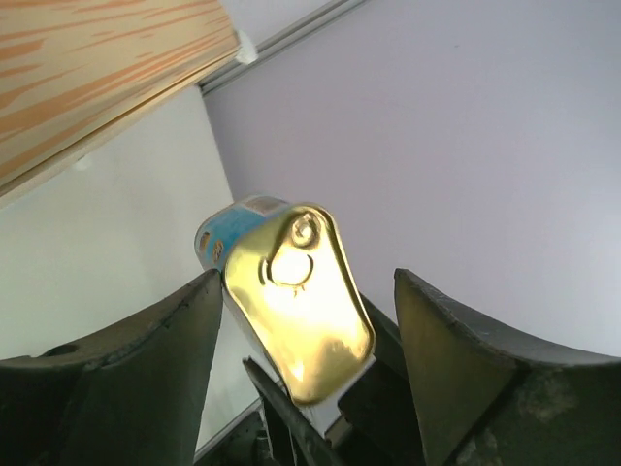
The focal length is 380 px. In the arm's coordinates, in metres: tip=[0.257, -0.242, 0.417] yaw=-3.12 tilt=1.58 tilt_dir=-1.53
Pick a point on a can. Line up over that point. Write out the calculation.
Can: at (292, 296)
Going straight down, the gripper lands at: (264, 295)
Offset right in the picture ≈ 0.014 m
Offset up in the picture ≈ 0.005 m
Picture right, in the arm's axes = (cos(yaw), sin(yaw)) = (cos(-3.12), sin(-3.12)) = (-1.000, -0.022)
Picture up, in the arm's axes = (-sin(yaw), cos(yaw)) = (0.022, -1.000)
Move = offset right × picture right + offset up × picture up = 0.014 × (-1.000, -0.022) + 0.005 × (0.022, -1.000) = (-0.014, -0.005) m
Target = tip + move = (0.257, -0.242) + (-0.014, -0.005) = (0.243, -0.247) m
Distance to move = √((-0.014)² + (-0.005)²) = 0.015 m
Lined up before the move (within 0.02 m)? 0.015 < 0.02, so yes
